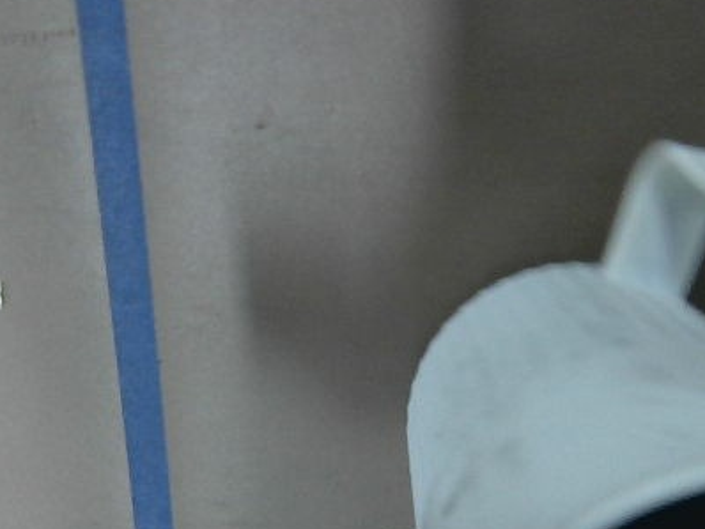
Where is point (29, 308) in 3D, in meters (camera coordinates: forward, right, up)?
(0.198, -0.077, -0.011)

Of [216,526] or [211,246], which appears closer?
[211,246]

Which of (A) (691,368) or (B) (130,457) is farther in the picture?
(B) (130,457)

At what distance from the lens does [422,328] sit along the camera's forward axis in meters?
0.198

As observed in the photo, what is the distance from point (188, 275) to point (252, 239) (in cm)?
1.8

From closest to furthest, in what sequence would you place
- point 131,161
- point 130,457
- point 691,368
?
point 691,368
point 131,161
point 130,457

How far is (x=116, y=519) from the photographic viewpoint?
0.216m

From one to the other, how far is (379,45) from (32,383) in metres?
0.116

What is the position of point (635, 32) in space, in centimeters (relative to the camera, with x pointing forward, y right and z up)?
(17.8, 6.0, 4.9)

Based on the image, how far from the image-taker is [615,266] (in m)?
0.191

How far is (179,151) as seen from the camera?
186mm

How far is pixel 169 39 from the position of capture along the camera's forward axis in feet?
0.588

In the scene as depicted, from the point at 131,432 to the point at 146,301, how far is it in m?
0.036

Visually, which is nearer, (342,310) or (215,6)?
(215,6)

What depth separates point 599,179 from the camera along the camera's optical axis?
0.614 ft

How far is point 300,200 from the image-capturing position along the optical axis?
7.45 inches

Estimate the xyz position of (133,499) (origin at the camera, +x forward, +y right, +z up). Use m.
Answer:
(0.214, -0.057, -0.062)

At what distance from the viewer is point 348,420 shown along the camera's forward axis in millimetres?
206

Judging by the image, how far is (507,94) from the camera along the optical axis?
0.182 m

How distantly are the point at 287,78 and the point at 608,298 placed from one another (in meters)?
0.085

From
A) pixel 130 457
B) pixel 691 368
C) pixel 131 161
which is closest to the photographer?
pixel 691 368

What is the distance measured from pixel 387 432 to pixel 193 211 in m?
0.072

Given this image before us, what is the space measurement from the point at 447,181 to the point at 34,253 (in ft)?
0.316
